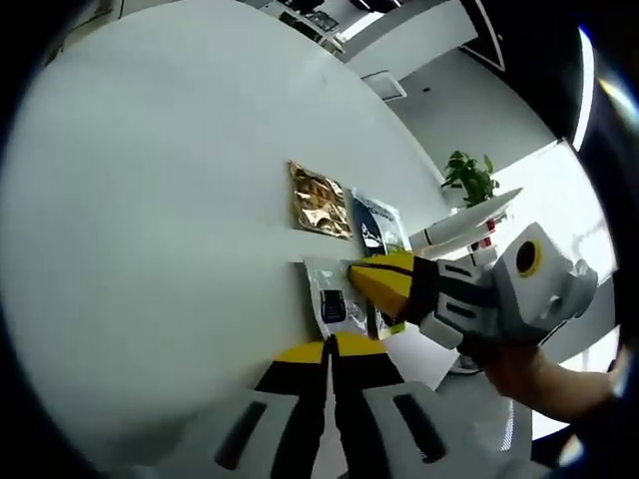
**Question:** Which one is closer up, the point at x=189, y=82 or the point at x=471, y=211?
**Answer:** the point at x=189, y=82

**Question:** Going by depth from the camera, is the point at x=241, y=103 the nearer one relative to the point at x=319, y=84?
**Answer:** yep

**Question:** Say the depth of the point at x=312, y=229.
**Answer:** 15.9 cm

**Question:** I want to know how far the point at x=409, y=264 is from the camera.
**Answer:** 15.4 cm

**Question:** So how far away from us is the point at x=271, y=177 in this picture?
**Answer:** 15.0 cm

**Question:** Report the point-to-point distance between the point at x=409, y=264 and the point at x=189, y=82.
**Answer:** 24.8 cm

